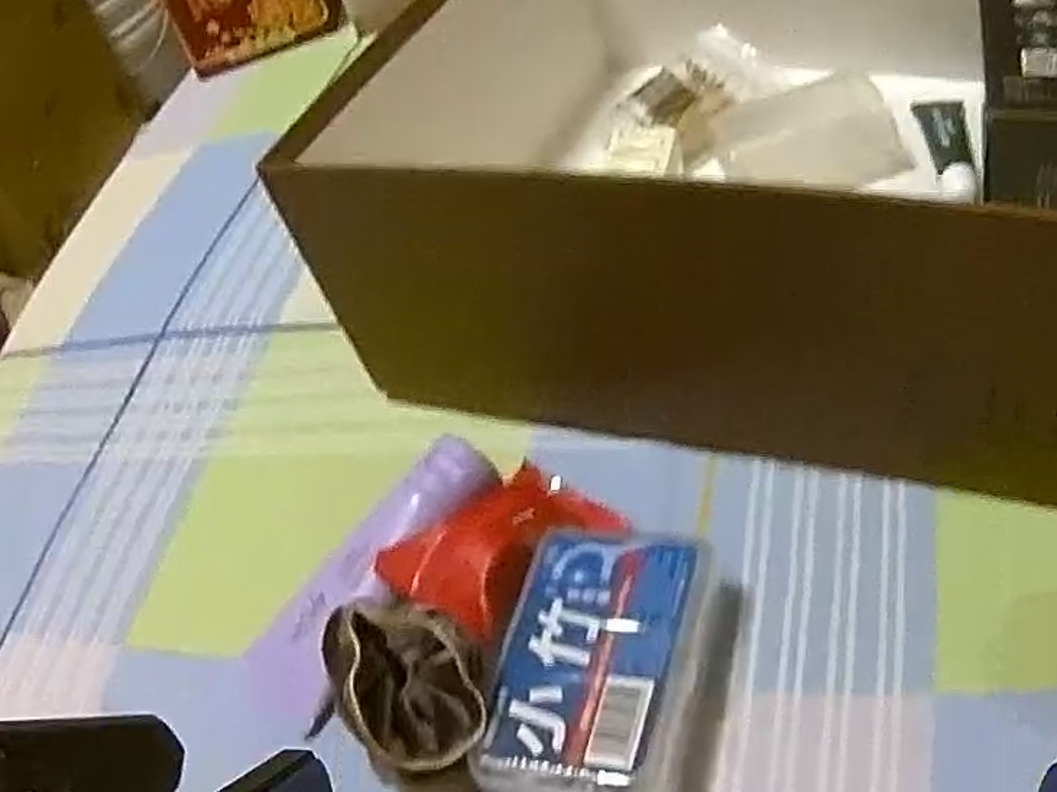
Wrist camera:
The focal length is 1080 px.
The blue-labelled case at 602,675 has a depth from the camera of 29 cm.
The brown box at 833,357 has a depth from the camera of 31 cm.
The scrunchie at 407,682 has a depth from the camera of 29 cm.
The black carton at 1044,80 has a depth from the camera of 34 cm.
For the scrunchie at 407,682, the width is 4 cm.
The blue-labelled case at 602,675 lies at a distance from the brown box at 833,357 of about 11 cm.
